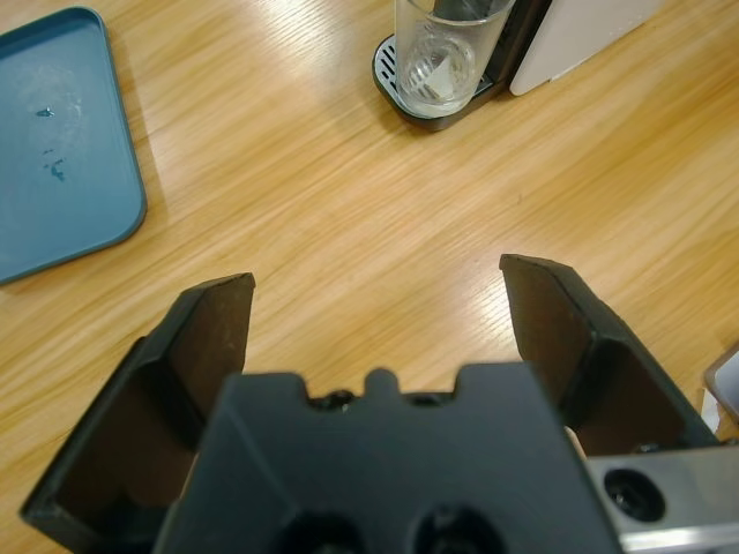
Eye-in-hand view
Of point (485, 135) and point (550, 296), which lies nearer to the camera? Closer: point (550, 296)
Is the separation between point (311, 240) and the camera under 0.1 metres? Yes or no? No.
For the log: distance between point (311, 240) and point (259, 308)? A rough figure will do. Straight line: 0.07 metres.
How far is point (626, 231) from me, looking through this camera? A rough figure will do. 0.28 metres.
Along the viewing direction, how far away is point (32, 338)? A rough figure will do. Around 0.26 metres.
